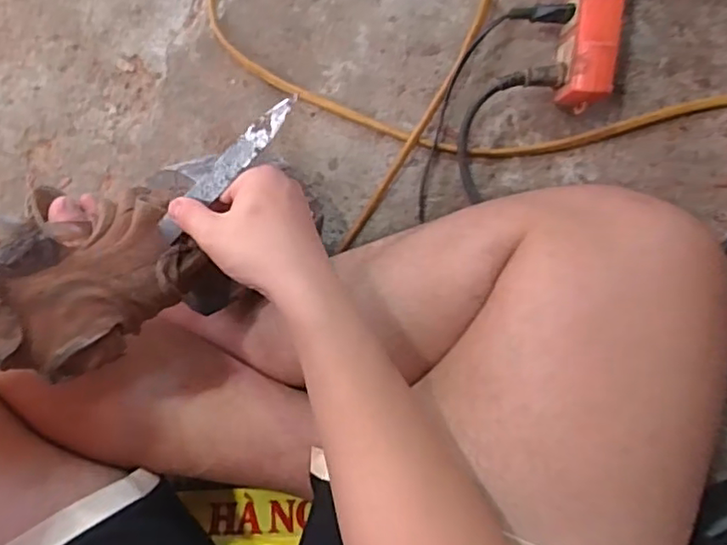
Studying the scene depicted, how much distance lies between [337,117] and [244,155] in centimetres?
23.1

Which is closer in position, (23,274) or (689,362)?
(23,274)

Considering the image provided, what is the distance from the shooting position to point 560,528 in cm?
38.1

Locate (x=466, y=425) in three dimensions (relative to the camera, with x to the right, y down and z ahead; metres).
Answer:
(0.061, 0.095, 0.401)

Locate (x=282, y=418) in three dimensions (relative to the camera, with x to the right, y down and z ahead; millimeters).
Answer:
(-68, 117, 494)

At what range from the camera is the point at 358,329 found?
0.356 m

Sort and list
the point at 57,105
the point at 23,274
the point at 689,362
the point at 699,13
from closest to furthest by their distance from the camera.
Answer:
the point at 23,274 < the point at 689,362 < the point at 699,13 < the point at 57,105

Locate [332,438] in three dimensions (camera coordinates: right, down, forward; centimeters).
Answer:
(-2.1, 9.9, 37.2)

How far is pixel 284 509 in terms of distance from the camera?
57.6 cm

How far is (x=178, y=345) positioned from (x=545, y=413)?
28.8 centimetres

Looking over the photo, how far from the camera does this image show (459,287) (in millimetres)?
431

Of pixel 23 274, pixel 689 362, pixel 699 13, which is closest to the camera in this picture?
pixel 23 274

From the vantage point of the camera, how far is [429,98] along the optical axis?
58.3 cm

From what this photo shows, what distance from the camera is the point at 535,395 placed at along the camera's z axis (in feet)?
1.273

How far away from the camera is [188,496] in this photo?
580mm

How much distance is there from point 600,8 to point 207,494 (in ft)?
1.826

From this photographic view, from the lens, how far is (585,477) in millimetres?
381

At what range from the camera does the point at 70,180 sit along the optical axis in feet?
2.037

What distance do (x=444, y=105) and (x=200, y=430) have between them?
362mm

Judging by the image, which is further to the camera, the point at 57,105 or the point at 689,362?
the point at 57,105

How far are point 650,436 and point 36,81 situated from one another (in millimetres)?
648

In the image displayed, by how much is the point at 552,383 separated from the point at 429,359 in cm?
8.8
